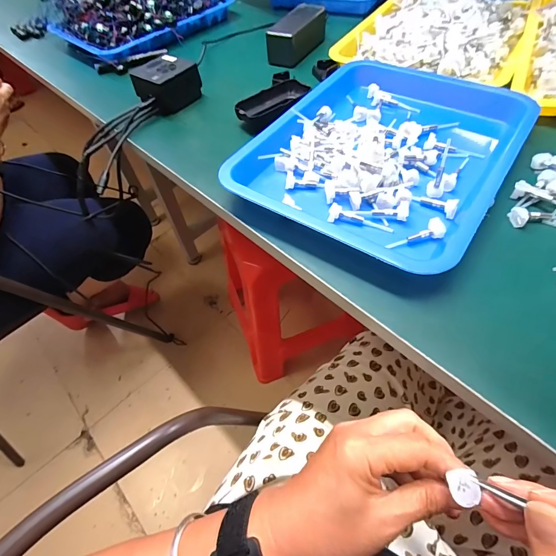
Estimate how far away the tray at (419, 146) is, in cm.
40.5
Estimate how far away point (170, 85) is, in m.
0.503
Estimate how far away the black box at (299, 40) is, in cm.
60.7
